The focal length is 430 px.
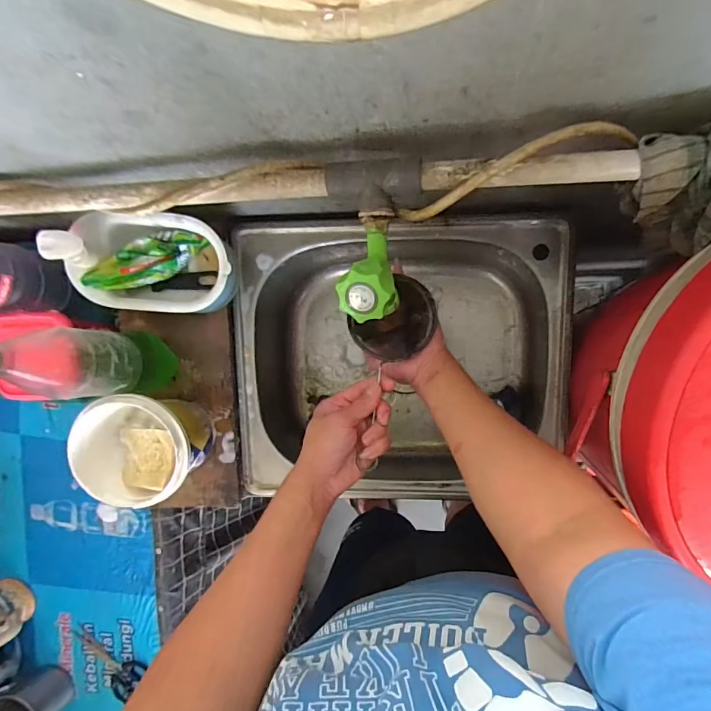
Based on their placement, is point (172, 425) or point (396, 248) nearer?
point (172, 425)

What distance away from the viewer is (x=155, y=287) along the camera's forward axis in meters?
0.608

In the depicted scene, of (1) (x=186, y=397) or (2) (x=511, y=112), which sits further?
(1) (x=186, y=397)

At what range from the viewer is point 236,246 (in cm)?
67.1

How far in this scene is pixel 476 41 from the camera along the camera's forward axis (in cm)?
30.8

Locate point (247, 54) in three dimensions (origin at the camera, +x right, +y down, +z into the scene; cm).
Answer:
(-6.8, -19.6, 33.0)

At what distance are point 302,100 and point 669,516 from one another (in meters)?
0.456

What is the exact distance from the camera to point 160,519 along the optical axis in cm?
67.8

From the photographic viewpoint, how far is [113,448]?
1.903 feet

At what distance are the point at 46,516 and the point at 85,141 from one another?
0.579 m

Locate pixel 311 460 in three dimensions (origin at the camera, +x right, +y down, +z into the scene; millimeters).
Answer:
(-42, 111, 434)

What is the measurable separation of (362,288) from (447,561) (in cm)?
74.9

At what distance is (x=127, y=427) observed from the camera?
23.81 inches

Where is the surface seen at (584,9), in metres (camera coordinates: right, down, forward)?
(0.142, -0.206, 0.278)

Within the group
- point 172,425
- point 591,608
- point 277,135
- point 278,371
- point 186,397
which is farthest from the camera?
point 278,371

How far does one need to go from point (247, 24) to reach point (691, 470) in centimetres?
41.1

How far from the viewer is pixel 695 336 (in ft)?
0.995

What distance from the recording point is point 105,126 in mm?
438

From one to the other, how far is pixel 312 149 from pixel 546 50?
0.226 meters

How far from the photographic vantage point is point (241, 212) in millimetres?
640

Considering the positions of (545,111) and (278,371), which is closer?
(545,111)

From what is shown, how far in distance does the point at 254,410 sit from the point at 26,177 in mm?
364

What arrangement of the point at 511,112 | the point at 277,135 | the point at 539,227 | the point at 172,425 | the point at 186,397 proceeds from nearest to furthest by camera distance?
the point at 511,112, the point at 277,135, the point at 172,425, the point at 539,227, the point at 186,397
